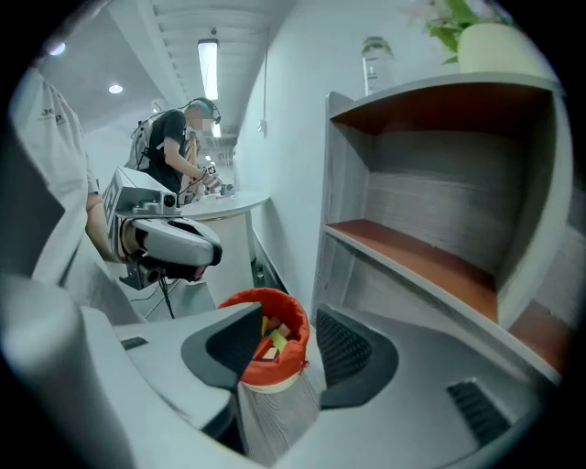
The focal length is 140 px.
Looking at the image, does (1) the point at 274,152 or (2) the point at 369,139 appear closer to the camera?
(2) the point at 369,139

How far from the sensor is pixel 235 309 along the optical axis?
8.6 centimetres

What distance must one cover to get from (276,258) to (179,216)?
0.929 metres

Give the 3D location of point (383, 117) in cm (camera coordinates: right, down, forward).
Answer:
(14.4, -18.6, 15.9)

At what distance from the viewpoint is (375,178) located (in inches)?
10.68

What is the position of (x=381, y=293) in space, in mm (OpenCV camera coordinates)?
(221, 152, 295)

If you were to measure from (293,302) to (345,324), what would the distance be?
0.721 feet

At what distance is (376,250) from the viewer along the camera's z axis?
17.8 cm

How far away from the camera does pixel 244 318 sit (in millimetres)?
81

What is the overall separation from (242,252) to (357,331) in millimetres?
685

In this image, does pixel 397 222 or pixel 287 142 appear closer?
pixel 397 222

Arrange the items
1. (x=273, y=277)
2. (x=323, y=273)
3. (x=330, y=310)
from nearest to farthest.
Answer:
(x=330, y=310)
(x=323, y=273)
(x=273, y=277)

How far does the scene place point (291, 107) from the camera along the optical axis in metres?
0.557

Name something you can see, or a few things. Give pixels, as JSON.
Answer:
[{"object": "container", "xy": [258, 299]}]

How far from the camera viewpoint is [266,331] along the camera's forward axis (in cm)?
30.0

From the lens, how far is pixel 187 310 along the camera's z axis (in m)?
0.796

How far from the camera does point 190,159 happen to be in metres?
2.739

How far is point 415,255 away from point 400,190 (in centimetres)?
13.7
